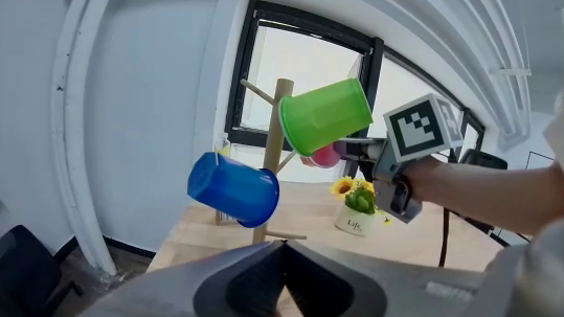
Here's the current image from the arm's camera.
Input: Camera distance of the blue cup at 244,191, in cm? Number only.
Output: 14.1
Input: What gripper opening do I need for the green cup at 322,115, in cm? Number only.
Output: 5.0
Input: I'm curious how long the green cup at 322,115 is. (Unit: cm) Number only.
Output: 8.0
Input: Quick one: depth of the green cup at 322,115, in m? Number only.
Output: 0.136
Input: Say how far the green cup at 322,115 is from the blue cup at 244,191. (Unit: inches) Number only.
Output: 3.9
